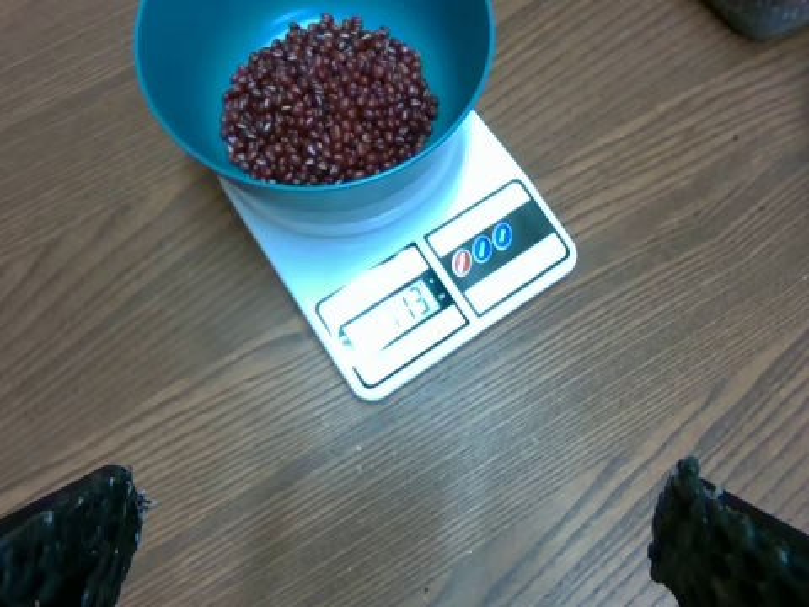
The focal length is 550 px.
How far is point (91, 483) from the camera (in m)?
0.084
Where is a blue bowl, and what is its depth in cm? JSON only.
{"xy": [196, 34], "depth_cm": 28.6}
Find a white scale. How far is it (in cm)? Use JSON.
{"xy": [407, 275], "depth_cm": 31.1}
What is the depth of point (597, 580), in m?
0.289
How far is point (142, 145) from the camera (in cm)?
35.4
